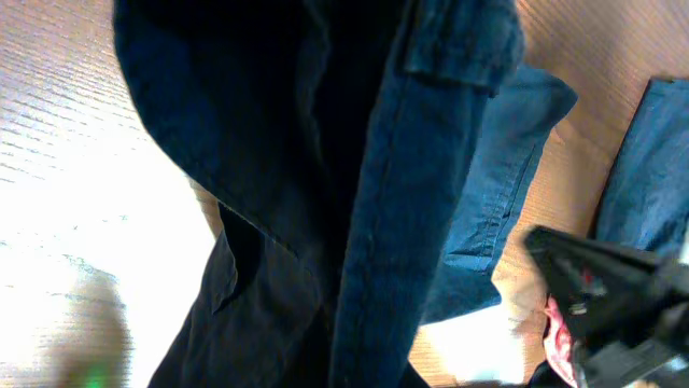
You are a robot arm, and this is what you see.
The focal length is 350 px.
- Any idea how far the point at (29, 243) is from the point at (512, 296), in cm? Format: JSON
- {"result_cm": 53.5}
- Checking: how far is the point at (162, 209) from my camera right now, in cm? Format: JSON
- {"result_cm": 25.4}
- Which is nearest the camera out of the point at (138, 336) and the point at (512, 296)? Format: JSON
- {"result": "point at (138, 336)"}
- please estimate depth for the point at (111, 292)
Measure in cm. Format: JSON
- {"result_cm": 26.0}
- What's the range from the camera to the point at (29, 243), in cm? Format: JSON
- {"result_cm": 22.6}
